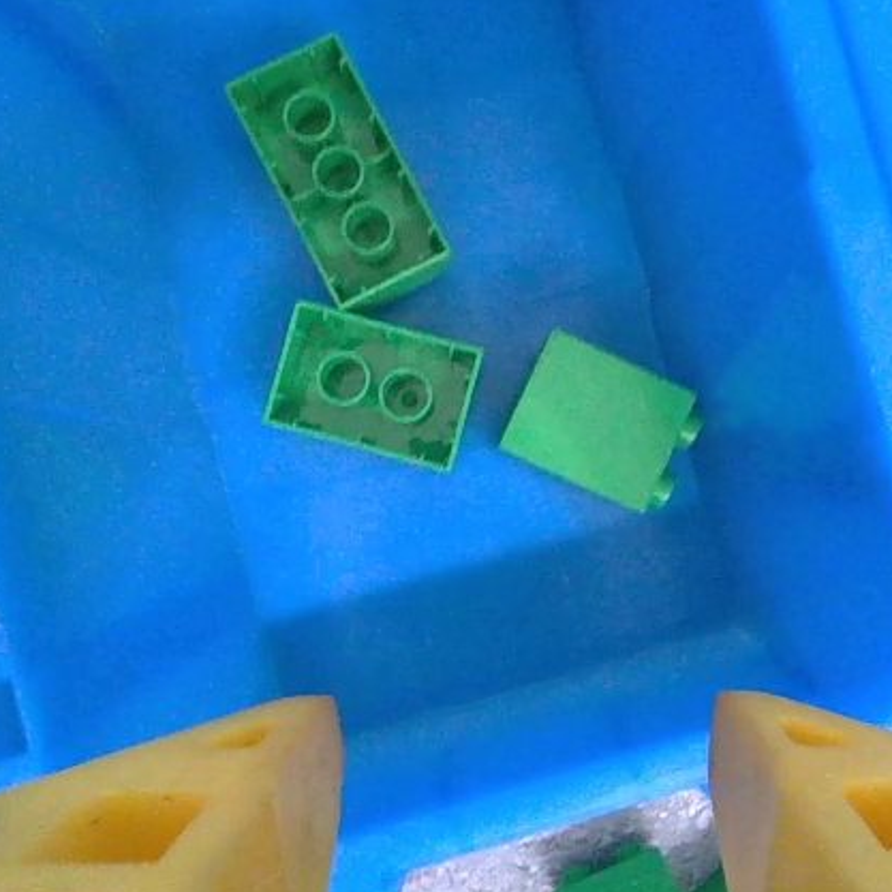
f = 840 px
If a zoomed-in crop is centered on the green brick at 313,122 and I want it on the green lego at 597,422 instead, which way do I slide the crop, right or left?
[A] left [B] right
[B]
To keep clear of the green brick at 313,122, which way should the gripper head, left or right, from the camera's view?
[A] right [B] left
[A]
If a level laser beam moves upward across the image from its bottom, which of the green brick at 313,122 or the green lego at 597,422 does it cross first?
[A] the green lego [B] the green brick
[A]
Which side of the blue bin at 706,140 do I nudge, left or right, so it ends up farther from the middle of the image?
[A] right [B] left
[B]
